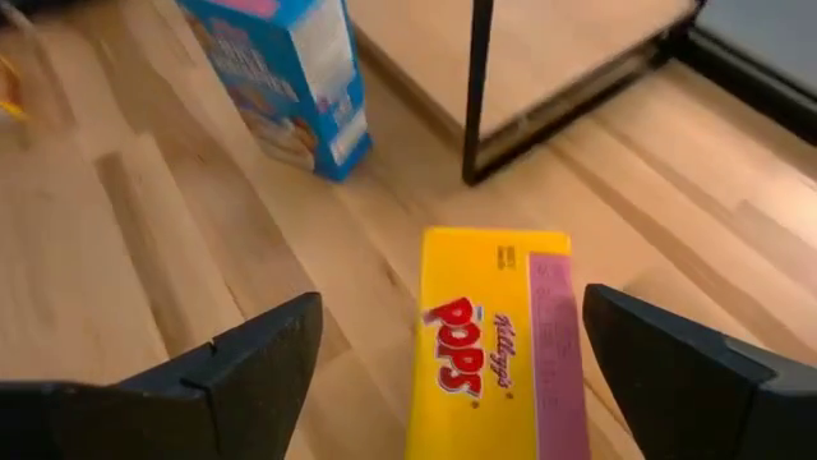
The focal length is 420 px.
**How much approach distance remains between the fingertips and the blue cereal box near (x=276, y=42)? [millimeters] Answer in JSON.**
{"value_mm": 109}

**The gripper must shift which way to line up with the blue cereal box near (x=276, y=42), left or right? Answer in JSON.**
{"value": "left"}

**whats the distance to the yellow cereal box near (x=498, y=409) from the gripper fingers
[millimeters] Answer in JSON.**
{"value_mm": 28}

